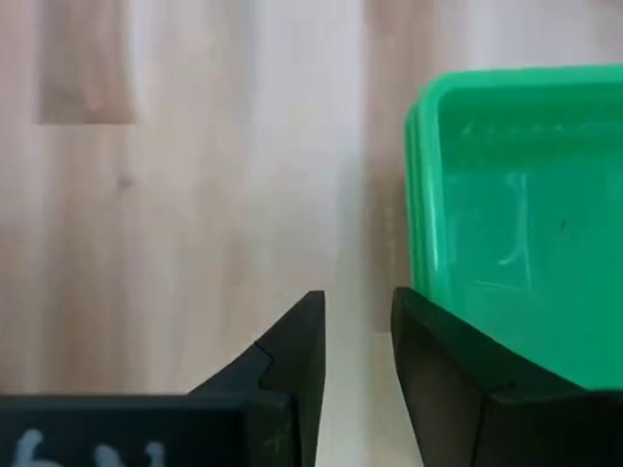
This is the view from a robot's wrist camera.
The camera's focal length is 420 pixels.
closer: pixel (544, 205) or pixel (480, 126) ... Pixel (480, 126)
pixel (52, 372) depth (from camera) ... 17.1 cm
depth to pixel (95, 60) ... 17.5 cm
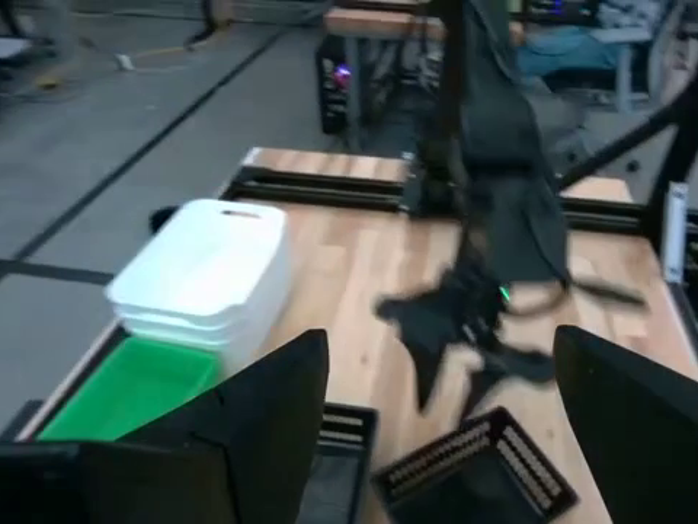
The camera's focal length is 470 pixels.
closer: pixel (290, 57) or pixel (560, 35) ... Pixel (560, 35)
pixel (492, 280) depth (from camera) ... 34.4 cm
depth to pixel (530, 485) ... 45.3 cm
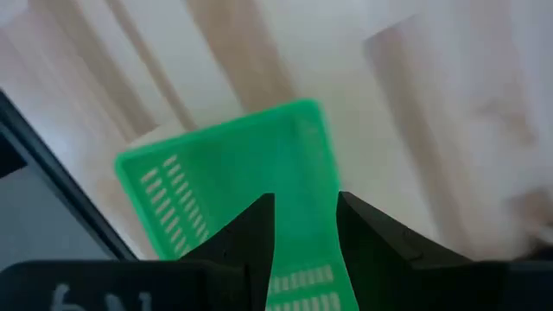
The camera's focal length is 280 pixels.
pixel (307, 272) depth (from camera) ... 24.9 cm
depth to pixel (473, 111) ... 21.7 cm
